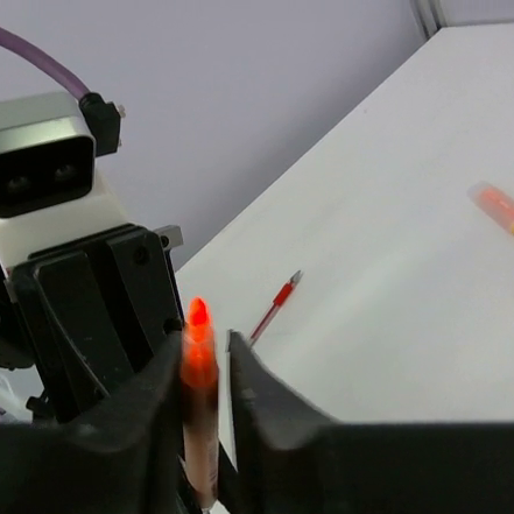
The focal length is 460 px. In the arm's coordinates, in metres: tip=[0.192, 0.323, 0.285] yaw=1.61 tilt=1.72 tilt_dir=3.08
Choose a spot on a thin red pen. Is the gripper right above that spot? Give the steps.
Thin red pen: pixel (289, 286)
Spot straight below the gripper: below the picture
Error right in the picture ≈ -0.057 m
Error up in the picture ≈ 0.325 m
Picture right, in the arm's axes = (cos(yaw), sin(yaw)) = (cos(1.61), sin(1.61)) = (-0.039, 0.999)
Picture up, in the arm's axes = (-sin(yaw), cos(yaw)) = (-0.999, -0.039)
Move = error right × picture right + error up × picture up = -0.057 × (-0.039, 0.999) + 0.325 × (-0.999, -0.039) = (-0.322, -0.070) m
Goal = tip + move = (0.192, 0.323) + (-0.322, -0.070) = (-0.130, 0.253) m
Distance to move = √((-0.322)² + (-0.070)²) = 0.330 m
Lined up (within 0.02 m)? 0.330 ≥ 0.02, so no
